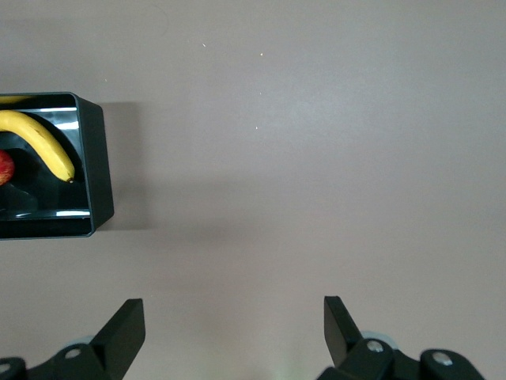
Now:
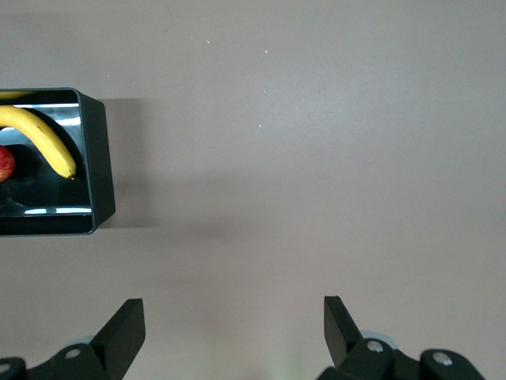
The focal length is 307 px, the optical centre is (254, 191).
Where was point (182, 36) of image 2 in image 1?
[178, 39]
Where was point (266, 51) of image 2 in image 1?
[261, 54]
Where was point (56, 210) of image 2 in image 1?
[56, 214]
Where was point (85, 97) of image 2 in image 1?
[83, 101]
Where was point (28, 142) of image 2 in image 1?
[27, 146]
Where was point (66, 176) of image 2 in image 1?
[65, 179]
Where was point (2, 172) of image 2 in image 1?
[2, 176]
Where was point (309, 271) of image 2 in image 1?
[307, 272]
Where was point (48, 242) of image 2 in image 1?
[48, 245]
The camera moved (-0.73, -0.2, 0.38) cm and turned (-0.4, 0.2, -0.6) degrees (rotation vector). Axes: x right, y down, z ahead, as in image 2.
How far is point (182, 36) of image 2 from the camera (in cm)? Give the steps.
In image 1: (178, 39)
Lens distortion: small
Without the rotation = (178, 39) rotated by (0.4, -0.2, 0.6) degrees = (178, 35)
Disparity in x = 178 − 182 = -4 px, too small to triangulate
Estimated depth ≈ 55.3 cm
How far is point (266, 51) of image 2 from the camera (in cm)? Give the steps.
In image 1: (261, 54)
Lens distortion: small
Without the rotation = (261, 54) rotated by (0.4, -0.2, 0.6) degrees = (261, 52)
Disparity in x = 261 − 266 = -5 px, too small to triangulate
Estimated depth ≈ 55.5 cm
